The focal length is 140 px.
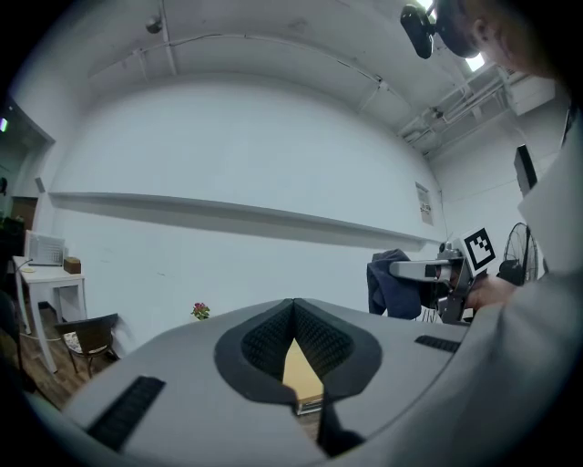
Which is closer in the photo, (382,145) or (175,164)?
(175,164)

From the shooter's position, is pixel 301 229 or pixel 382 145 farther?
pixel 382 145

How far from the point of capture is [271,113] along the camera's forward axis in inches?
36.90

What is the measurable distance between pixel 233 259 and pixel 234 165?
61.8 cm

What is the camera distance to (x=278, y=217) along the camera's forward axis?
988 mm

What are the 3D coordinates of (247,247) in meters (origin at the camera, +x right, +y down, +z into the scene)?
(-0.301, 0.096, 0.901)

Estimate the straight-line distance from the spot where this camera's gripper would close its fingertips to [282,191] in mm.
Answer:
812

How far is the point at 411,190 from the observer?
1.330 meters

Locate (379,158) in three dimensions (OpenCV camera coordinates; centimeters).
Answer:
(95.1, -81.7, 122.6)

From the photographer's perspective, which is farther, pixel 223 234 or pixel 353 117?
pixel 353 117

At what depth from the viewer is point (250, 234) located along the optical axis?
0.920m

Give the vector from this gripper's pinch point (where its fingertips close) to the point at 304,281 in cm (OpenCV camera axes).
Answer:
(8.8, 29.9, 86.2)

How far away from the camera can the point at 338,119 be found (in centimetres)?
115.5

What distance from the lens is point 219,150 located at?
0.780 metres

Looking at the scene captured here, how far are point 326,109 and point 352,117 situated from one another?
0.376 metres

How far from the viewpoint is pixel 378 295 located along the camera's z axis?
0.230 metres

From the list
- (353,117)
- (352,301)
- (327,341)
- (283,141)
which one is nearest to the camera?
(327,341)

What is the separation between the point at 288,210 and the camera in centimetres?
84.4

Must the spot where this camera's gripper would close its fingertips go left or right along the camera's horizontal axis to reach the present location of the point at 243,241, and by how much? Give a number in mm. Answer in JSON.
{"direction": "left", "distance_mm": 334}

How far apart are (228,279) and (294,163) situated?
921 millimetres

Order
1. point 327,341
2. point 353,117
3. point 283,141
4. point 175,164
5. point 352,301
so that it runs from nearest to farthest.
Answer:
point 327,341 < point 175,164 < point 283,141 < point 352,301 < point 353,117

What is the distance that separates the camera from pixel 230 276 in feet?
2.770

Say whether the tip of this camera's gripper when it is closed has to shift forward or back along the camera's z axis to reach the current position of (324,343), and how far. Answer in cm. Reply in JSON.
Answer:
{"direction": "back", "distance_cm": 3.9}

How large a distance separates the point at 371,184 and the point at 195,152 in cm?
142.2

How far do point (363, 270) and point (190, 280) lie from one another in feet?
4.461

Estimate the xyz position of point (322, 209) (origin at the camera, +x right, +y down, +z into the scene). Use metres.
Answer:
(0.214, -0.165, 0.914)

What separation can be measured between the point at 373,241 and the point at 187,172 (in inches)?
62.94
